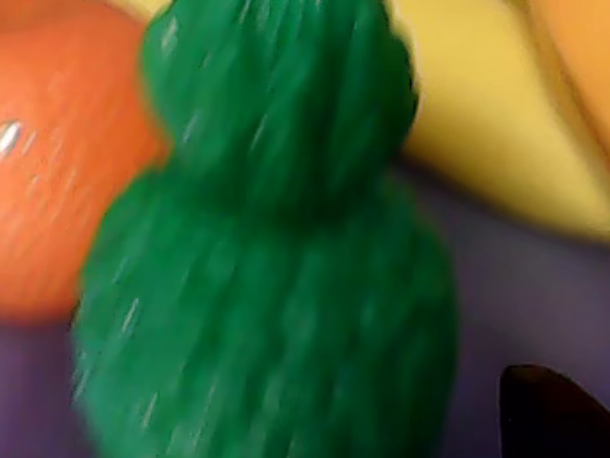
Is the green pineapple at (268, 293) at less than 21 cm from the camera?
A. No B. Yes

B

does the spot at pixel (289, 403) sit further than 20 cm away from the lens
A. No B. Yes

A

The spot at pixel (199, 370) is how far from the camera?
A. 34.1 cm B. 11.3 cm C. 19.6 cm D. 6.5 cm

B

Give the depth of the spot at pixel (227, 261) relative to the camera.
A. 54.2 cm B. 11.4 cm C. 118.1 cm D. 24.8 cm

B

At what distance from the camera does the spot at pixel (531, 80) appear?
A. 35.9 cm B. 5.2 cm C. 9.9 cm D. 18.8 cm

D

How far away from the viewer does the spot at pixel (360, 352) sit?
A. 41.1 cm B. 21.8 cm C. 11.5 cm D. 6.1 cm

C

